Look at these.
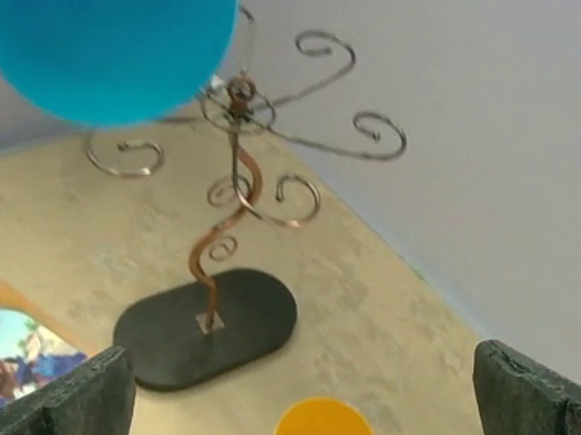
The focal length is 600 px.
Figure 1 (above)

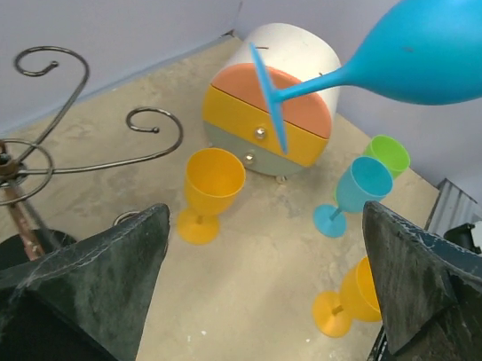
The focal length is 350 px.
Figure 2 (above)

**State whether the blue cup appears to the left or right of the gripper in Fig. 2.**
right

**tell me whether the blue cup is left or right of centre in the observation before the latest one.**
left

